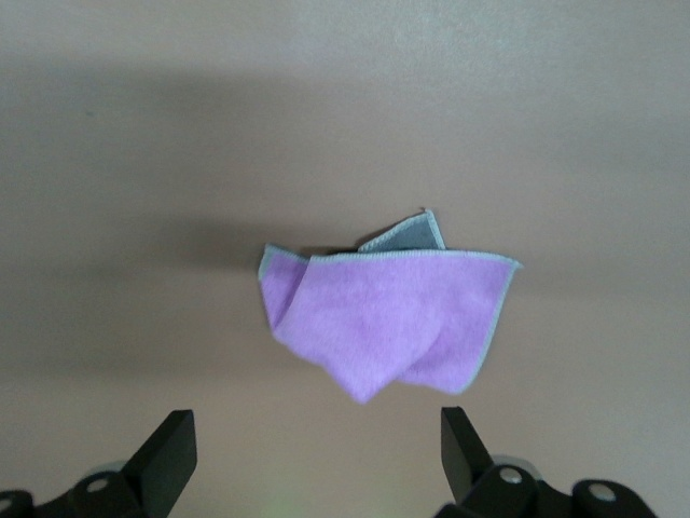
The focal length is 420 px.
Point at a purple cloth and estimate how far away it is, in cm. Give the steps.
Position in the image: (405, 315)
Endpoints: (270, 327), (499, 312)
Apparent span = √((499 − 270)² + (327 − 312)²) = 229 px
True span ≈ 18.9 cm
Depth = focal length × true span ÷ apparent span = 420 × 18.9 ÷ 229 = 34.7 cm
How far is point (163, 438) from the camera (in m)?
0.126
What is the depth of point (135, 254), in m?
0.313
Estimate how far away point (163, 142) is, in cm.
27.9
